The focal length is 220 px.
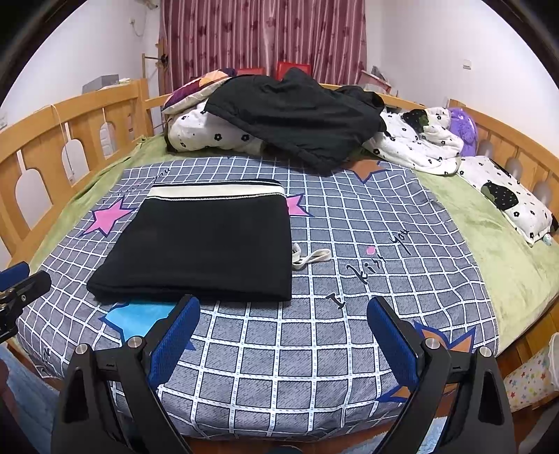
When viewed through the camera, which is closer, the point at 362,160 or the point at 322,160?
the point at 322,160

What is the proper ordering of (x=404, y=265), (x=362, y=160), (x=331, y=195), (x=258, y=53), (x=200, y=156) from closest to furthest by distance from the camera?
(x=404, y=265), (x=331, y=195), (x=362, y=160), (x=200, y=156), (x=258, y=53)

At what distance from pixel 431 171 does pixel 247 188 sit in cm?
76.5

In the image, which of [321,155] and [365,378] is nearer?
[365,378]

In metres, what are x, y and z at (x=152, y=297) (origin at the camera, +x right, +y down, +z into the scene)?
(-0.196, 0.089, 0.271)

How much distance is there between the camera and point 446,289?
0.936 feet

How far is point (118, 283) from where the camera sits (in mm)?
242

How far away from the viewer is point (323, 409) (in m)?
0.176

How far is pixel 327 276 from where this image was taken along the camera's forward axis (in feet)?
1.051

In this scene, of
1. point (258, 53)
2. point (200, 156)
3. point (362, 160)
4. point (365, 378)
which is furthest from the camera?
point (258, 53)

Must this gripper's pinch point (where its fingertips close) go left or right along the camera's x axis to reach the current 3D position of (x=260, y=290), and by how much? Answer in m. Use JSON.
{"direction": "left", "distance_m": 0.030}

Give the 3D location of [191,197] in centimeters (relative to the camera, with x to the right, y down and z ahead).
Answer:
(-18.3, -8.2, 40.0)

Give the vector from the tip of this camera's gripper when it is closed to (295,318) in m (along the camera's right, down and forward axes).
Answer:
(0.014, 0.067, 0.134)

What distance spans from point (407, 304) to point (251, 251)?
0.247 metres

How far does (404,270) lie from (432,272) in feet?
0.205

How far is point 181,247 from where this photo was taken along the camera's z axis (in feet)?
0.998

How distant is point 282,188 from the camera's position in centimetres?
40.6

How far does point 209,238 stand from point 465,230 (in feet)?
1.959

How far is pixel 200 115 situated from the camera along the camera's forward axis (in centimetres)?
63.0

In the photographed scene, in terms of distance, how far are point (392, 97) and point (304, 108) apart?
82.7 cm

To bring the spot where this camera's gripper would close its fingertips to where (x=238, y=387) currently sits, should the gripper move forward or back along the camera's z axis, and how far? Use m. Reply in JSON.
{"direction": "forward", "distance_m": 0.062}

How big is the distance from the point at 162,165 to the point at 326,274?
627 mm

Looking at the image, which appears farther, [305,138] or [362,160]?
[362,160]

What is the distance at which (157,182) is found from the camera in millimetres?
562

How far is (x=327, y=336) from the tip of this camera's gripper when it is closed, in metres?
0.150

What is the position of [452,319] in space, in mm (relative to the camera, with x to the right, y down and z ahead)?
(256, 123, 235)

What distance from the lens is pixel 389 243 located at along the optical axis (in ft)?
1.245
